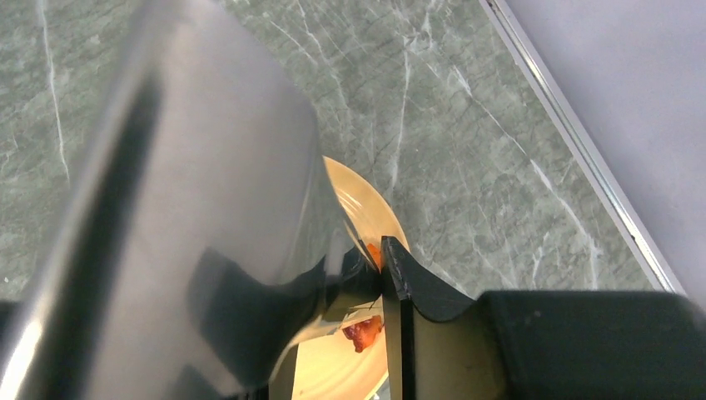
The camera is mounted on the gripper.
distance from camera to the spot at pixel (679, 138)	0.296 m.
the spot at pixel (309, 20) depth (from camera)	0.320 m.
the spot at pixel (309, 20) ↔ the spot at pixel (270, 25) distance	0.035 m.
camera-to-spot at pixel (270, 25) distance	0.315 m.
the spot at pixel (528, 182) z-depth	0.319 m.
estimated depth of the spot at pixel (366, 152)	0.306 m.
depth to the spot at pixel (599, 99)	0.340 m.
